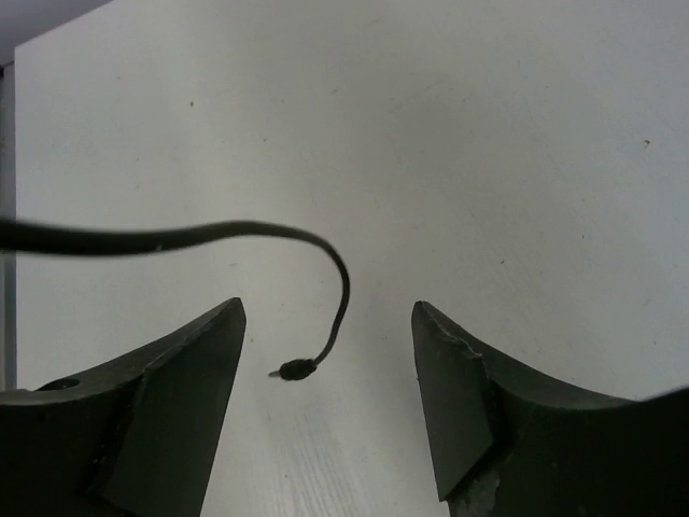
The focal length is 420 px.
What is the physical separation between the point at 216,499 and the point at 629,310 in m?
0.294

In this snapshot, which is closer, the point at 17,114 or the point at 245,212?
the point at 245,212

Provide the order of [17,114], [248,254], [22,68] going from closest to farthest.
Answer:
1. [248,254]
2. [17,114]
3. [22,68]

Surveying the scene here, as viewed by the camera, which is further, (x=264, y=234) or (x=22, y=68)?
(x=22, y=68)

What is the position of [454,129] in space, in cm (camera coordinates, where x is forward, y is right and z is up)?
(35.0, 9.2, 11.2)

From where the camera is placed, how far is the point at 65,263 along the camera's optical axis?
384 millimetres

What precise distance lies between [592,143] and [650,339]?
0.151 m

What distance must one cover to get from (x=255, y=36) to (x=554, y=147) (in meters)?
0.330

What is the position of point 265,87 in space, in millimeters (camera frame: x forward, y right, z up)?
(418, -79, 177)

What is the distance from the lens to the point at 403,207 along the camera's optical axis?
332mm

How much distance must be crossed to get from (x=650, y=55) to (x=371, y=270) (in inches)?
11.28

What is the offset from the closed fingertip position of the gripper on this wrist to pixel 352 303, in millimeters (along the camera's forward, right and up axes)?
(160, 12, -11)

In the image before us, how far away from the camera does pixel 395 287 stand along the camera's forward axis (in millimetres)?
307

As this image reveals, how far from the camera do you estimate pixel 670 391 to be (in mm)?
252

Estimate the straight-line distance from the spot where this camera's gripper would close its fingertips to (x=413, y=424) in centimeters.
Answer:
15.4

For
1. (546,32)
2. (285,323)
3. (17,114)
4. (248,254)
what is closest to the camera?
(285,323)

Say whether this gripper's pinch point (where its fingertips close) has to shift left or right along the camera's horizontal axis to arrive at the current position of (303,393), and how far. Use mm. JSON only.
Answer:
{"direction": "left", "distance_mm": 23}

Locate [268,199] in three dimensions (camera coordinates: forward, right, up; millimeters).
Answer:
(363, -66, 56)

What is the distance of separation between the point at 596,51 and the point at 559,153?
109mm

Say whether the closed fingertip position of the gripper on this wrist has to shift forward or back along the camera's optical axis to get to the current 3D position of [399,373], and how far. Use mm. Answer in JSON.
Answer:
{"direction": "forward", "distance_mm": 133}

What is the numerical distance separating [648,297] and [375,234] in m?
0.187

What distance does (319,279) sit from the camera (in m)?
0.322

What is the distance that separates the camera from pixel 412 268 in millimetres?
309

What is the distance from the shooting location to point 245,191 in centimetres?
37.2

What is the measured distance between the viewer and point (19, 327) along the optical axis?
14.42 inches

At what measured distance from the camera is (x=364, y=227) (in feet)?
1.088

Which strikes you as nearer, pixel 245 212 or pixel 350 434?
pixel 350 434
